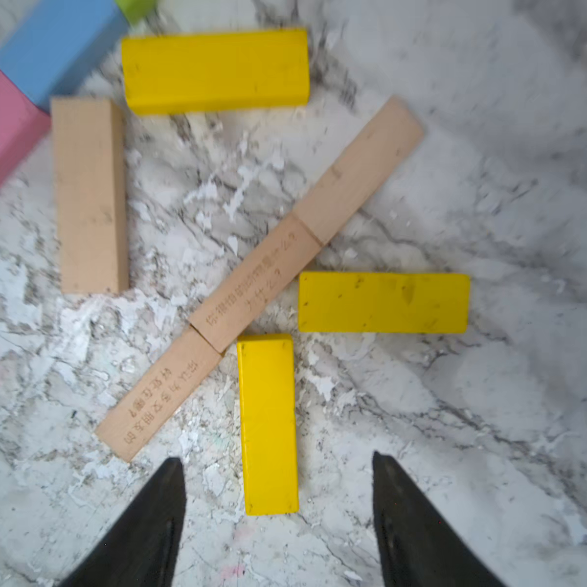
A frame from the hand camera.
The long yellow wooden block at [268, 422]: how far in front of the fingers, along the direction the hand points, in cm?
Along the tool axis, the long yellow wooden block at [268, 422] sits beyond the tool tip by 6.7 centimeters.
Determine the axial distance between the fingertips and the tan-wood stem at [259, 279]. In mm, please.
The remaining forward travel before the fingers are even with the tan-wood stem at [259, 279] is 96 millimeters.
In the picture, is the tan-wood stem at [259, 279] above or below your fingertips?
In the picture, the tan-wood stem at [259, 279] is above the fingertips.
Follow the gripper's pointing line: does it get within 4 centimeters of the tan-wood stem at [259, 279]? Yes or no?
yes
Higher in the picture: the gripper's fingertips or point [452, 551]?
In the picture, the gripper's fingertips appear higher than point [452, 551].
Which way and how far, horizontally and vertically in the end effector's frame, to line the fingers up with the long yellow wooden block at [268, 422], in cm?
To line the gripper up with the long yellow wooden block at [268, 422] in its own frame, it should move 0.2 centimeters to the left and 5.0 centimeters down.
